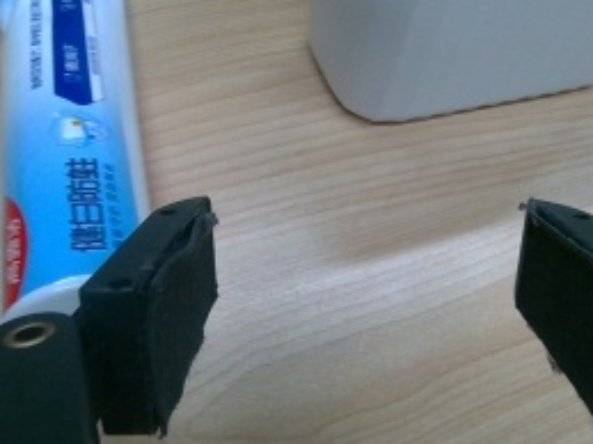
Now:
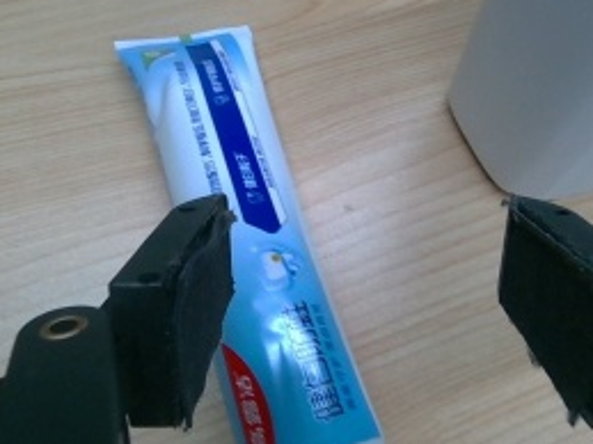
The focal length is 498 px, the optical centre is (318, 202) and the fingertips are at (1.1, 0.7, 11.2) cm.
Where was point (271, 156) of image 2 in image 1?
[107, 56]
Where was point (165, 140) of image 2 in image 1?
[7, 42]
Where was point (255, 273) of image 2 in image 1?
[48, 132]
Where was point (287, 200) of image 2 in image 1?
[111, 87]
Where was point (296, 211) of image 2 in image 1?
[120, 98]
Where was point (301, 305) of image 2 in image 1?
[90, 161]
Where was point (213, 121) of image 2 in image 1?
[52, 21]
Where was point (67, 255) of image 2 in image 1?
out of view
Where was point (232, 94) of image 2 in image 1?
[80, 4]
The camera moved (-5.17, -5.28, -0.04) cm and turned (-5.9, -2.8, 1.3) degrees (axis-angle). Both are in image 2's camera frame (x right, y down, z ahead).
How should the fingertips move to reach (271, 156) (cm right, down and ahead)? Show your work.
In image 1: (107, 56)
Lens distortion: small
Corrected for the turn = (107, 56) rotated by (5.9, 2.8, -1.3) degrees = (124, 7)
Parallax in y = 7 - 156 = -149 px
Pixels from centre = 7 - 202 = -195 px
Depth = (focal length × move down - pixels from centre × move ahead) / parallax = (498 × (-5.28) - (-195) × (-0.04)) / (-149) = (-2629.44 - 7.8) / (-149) = -2637.24 / (-149) = 17.7 cm
Right of the camera = (x - centre x) × depth / focal length = (271 - 318) × 17.7 / 498 = -1.7 cm
Down from the camera = (y - centre y) × depth / focal length = (156 - 202) × 17.7 / 498 = -1.6 cm
Offset = (right, down, depth) - fingertips = (-1.7, -1.6, 17.7) - (1.1, 0.7, 11.2) = (-2.8, -2.3, 6.5) cm
Would closing now pinch that exact spot? no
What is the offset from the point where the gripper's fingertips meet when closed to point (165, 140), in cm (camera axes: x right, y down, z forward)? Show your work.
In image 1: (7, 42)
Lens distortion: small
Corrected for the turn = (7, 42) rotated by (5.9, 2.8, -1.3) degrees = (25, -4)
Parallax in y = -4 - 140 = -144 px
Pixels from centre = -4 - 202 = -206 px
Depth = (focal length × move down - pixels from centre × move ahead) / parallax = (498 × (-5.28) - (-206) × (-0.04)) / (-144) = (-2629.44 - 8.24) / (-144) = -2637.68 / (-144) = 18.3 cm
Right of the camera = (x - centre x) × depth / focal length = (165 - 318) × 18.3 / 498 = -5.6 cm
Down from the camera = (y - centre y) × depth / focal length = (140 - 202) × 18.3 / 498 = -2.3 cm
Offset = (right, down, depth) - fingertips = (-5.6, -2.3, 18.3) - (1.1, 0.7, 11.2) = (-6.7, -3.0, 7.1) cm
Would closing now pinch that exact spot? no
